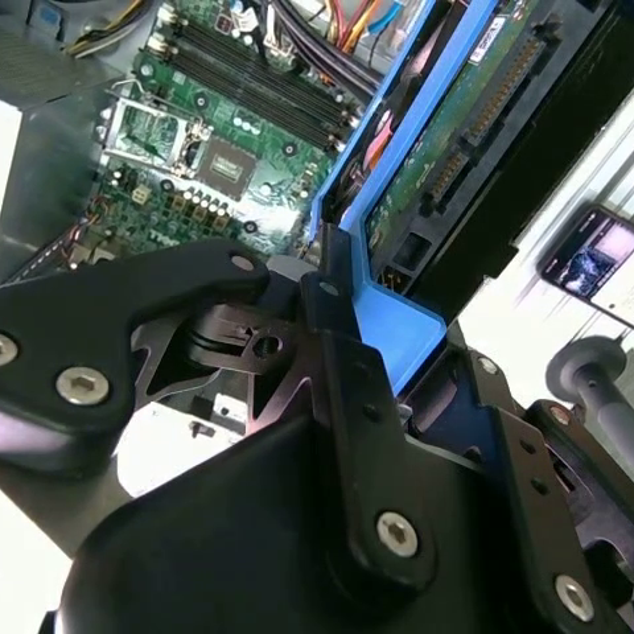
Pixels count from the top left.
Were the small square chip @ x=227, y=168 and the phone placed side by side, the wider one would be the phone.
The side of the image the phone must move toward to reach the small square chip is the left.
